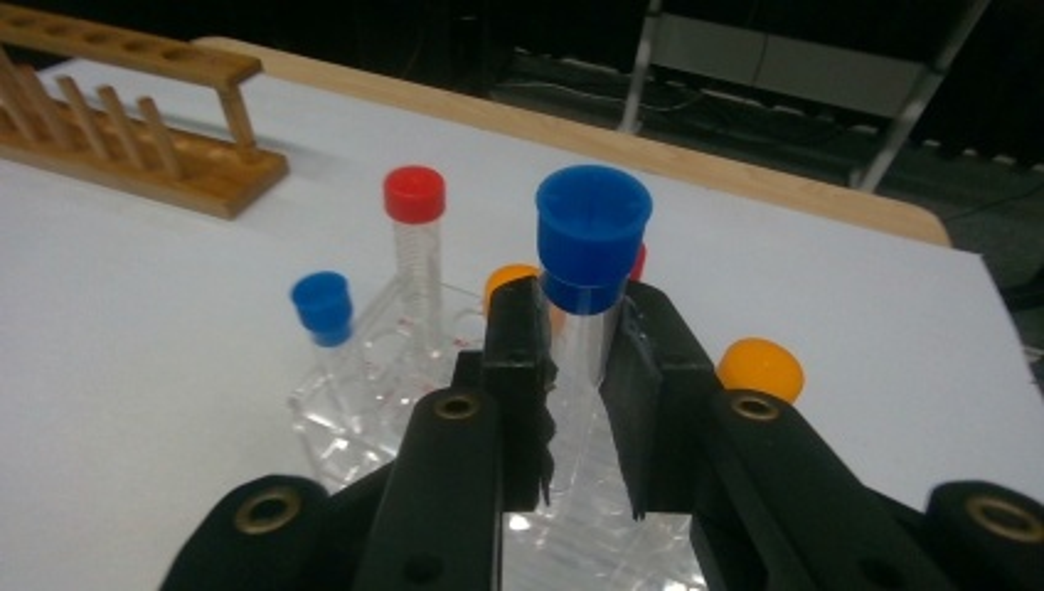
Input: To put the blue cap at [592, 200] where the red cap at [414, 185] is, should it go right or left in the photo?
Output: left
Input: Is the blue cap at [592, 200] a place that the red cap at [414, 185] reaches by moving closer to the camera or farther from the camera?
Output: closer
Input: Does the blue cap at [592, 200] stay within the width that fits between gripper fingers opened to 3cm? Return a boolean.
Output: True
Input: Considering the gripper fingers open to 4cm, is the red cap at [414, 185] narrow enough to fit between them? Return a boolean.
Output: True
